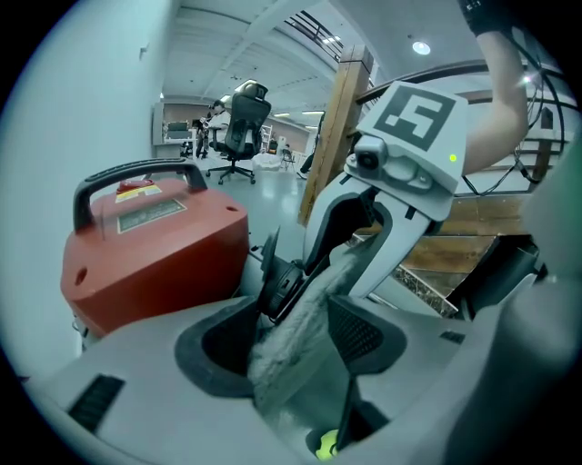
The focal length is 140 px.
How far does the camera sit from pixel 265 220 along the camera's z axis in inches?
39.18

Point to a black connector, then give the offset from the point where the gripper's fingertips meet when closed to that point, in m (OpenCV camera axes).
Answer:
(283,282), offset (-0.014, -0.006, 0.010)

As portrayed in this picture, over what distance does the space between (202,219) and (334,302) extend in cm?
10.7

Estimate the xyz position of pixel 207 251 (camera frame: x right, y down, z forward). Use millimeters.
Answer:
(-53, 13, 80)

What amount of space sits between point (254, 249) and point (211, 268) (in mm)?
55

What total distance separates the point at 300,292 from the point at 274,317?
0.114ft

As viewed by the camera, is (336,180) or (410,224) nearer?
(410,224)

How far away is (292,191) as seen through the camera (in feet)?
5.913

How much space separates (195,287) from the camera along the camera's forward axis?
7.4 centimetres

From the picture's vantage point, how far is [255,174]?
87.74 inches

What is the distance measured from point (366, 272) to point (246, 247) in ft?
0.375

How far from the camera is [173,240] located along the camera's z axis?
0.069 m

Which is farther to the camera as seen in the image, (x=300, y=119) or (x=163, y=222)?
(x=300, y=119)

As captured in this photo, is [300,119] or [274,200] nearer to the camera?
[274,200]

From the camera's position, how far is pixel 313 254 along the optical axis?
14.0 centimetres

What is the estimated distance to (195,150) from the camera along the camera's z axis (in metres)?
3.356

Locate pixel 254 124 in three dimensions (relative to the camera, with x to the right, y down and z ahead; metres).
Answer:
(-0.412, -1.219, 1.315)

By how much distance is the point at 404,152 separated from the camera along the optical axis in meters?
0.098
